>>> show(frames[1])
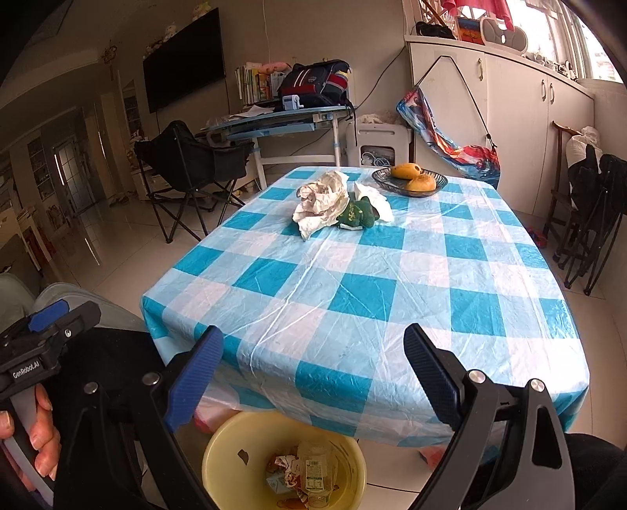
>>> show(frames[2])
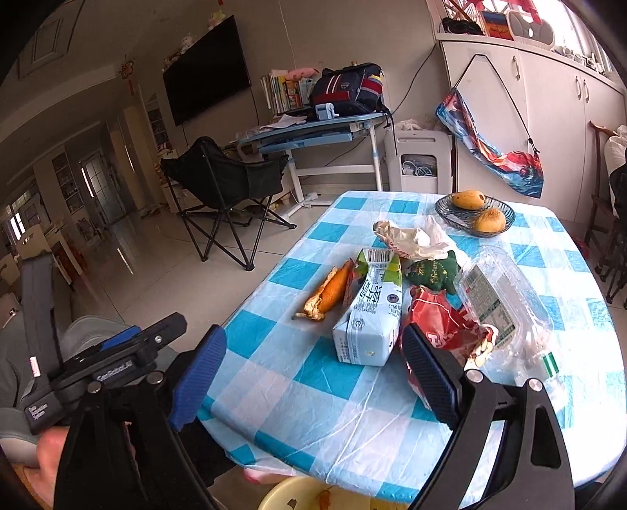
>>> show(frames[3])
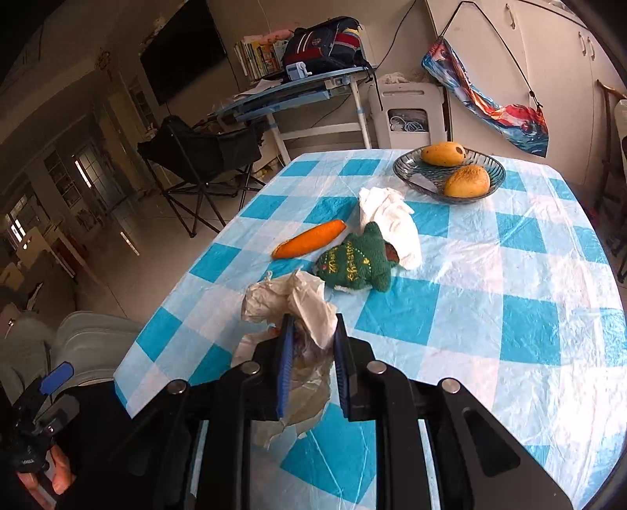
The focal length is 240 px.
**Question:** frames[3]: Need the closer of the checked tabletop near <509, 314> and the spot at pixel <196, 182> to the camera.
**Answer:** The checked tabletop near <509, 314>

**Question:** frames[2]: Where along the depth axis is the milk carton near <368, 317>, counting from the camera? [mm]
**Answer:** 178 mm

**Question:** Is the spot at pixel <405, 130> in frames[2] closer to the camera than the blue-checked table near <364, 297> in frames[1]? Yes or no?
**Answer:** No

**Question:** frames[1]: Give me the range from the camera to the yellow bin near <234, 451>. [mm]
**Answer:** 281 mm

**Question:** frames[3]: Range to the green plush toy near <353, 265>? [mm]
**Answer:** 183 mm

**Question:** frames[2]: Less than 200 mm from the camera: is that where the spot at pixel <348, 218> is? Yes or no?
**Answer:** No

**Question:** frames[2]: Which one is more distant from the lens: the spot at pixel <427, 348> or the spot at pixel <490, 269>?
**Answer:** The spot at pixel <490, 269>

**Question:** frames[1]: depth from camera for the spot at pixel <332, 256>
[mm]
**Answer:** 272 mm

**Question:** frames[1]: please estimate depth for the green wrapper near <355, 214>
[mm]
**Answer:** 310 mm

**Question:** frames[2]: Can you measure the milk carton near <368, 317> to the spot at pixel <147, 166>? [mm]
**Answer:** 4089 mm

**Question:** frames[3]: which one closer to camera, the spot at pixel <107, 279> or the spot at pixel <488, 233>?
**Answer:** The spot at pixel <488, 233>

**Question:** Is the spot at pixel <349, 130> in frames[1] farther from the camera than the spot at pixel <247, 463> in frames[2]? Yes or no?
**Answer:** Yes

